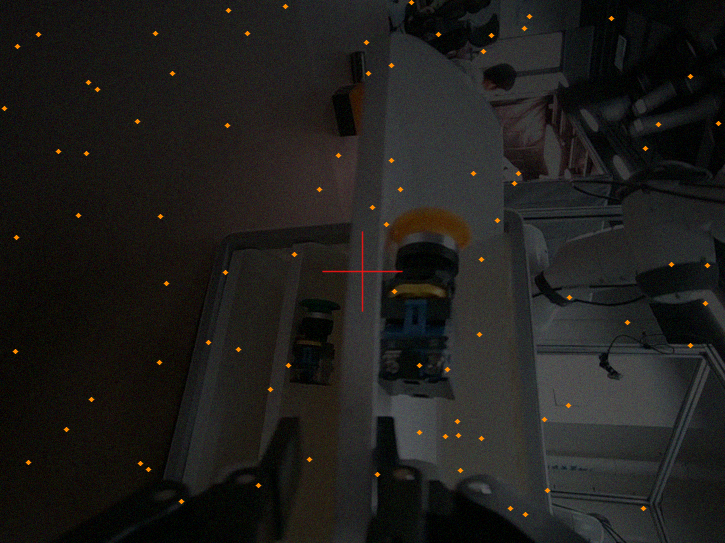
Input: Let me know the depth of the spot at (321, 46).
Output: 738mm.
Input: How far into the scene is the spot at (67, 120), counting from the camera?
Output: 277mm.
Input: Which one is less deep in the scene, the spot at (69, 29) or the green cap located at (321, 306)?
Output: The spot at (69, 29).
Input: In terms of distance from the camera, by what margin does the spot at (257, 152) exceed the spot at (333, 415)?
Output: 131mm.
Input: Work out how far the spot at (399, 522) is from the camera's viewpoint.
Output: 90mm.
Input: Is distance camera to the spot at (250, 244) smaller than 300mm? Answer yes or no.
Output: No.
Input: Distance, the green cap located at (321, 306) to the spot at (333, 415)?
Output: 98mm.
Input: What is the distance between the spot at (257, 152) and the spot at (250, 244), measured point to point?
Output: 143mm.
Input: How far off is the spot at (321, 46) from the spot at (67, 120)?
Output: 556mm.
